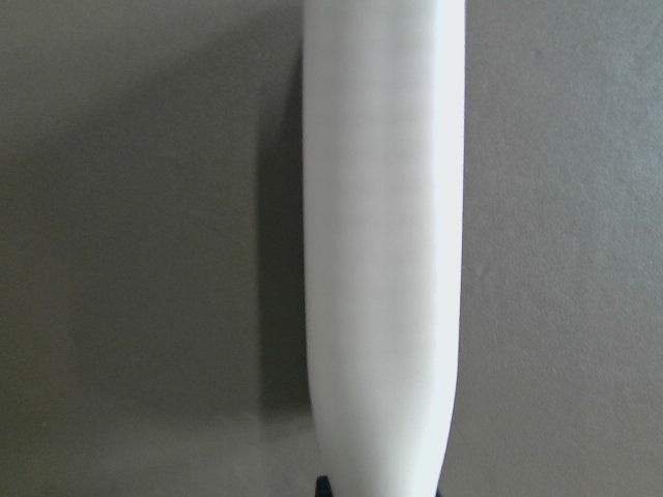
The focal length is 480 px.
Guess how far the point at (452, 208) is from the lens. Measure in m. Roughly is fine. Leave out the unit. 0.11
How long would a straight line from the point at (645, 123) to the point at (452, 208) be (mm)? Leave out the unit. 116
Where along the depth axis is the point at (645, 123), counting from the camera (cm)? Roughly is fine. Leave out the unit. 18
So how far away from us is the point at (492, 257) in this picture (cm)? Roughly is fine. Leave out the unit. 18
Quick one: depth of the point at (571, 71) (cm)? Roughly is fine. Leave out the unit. 18
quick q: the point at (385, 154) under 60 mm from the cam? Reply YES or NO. NO.
